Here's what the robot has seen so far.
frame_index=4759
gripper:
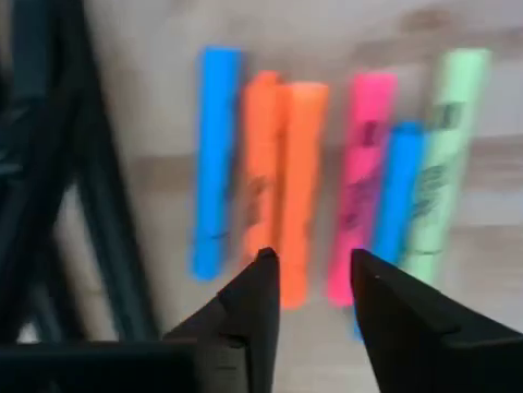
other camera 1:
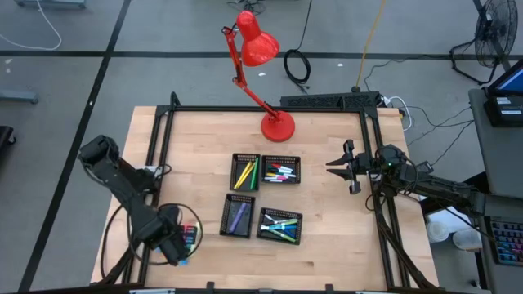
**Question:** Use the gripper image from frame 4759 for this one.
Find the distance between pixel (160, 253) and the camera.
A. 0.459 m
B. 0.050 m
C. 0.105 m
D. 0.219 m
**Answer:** D

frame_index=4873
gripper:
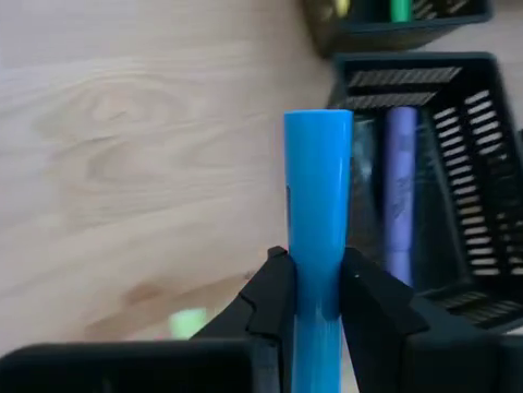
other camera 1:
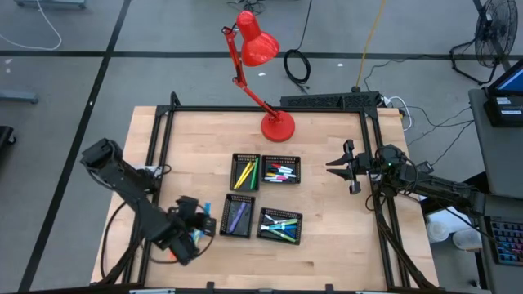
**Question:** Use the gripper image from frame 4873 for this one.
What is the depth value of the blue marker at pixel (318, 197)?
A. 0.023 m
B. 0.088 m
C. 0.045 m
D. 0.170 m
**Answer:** B

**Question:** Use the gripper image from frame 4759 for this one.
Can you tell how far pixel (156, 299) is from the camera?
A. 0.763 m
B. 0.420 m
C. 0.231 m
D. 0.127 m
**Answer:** C

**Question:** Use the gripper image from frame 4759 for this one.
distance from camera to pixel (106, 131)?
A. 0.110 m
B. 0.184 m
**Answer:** B

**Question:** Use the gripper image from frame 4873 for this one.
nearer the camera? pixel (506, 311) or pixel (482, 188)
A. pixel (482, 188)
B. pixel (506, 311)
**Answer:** B

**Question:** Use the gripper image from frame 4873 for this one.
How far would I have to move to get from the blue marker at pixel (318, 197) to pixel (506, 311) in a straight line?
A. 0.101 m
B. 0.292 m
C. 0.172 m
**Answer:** C

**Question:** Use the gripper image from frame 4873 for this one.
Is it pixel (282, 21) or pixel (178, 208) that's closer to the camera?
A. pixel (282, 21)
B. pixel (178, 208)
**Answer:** B

